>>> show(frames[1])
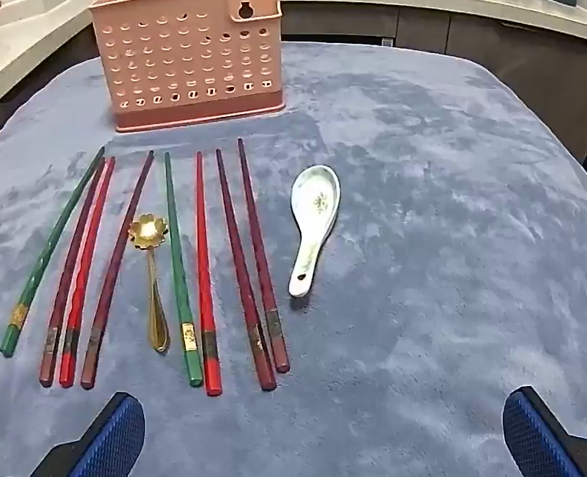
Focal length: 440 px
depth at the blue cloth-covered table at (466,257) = 28.8 cm.
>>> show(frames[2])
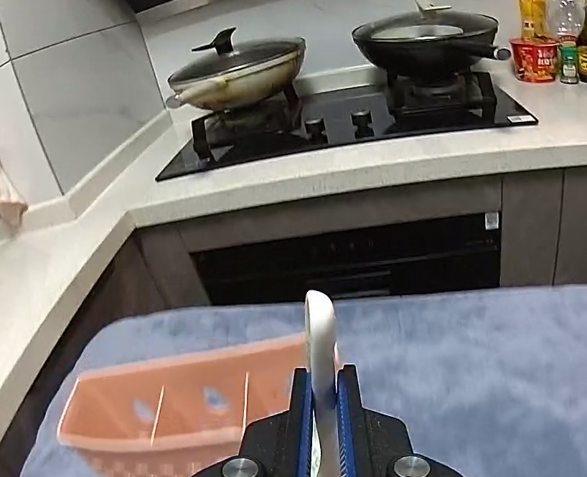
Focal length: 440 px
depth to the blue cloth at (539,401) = 31.4 cm.
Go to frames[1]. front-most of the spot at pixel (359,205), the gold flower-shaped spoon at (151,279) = The gold flower-shaped spoon at (151,279).
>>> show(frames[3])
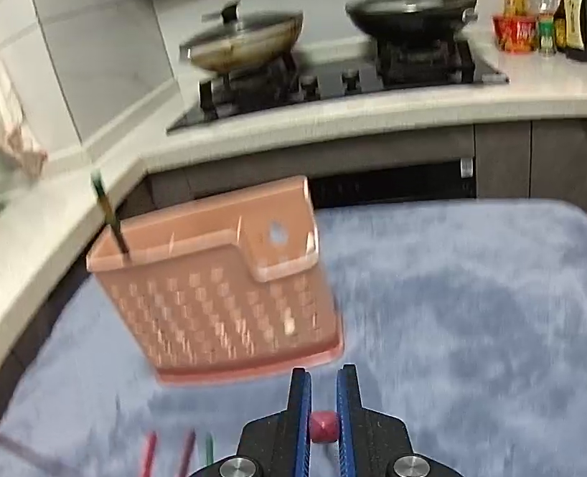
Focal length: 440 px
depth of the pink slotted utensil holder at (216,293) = 33.9 cm.
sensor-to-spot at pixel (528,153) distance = 78.8 cm.
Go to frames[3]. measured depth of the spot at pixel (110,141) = 99.6 cm.
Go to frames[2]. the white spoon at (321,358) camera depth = 10.2 cm.
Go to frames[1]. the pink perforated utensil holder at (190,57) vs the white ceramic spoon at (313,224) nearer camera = The white ceramic spoon.
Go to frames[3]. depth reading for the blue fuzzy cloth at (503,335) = 33.8 cm.
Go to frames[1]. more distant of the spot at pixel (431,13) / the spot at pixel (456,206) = The spot at pixel (431,13).
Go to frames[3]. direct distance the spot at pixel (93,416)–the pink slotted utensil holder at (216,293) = 19.3 cm.
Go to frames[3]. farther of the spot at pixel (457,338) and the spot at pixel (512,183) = The spot at pixel (512,183).
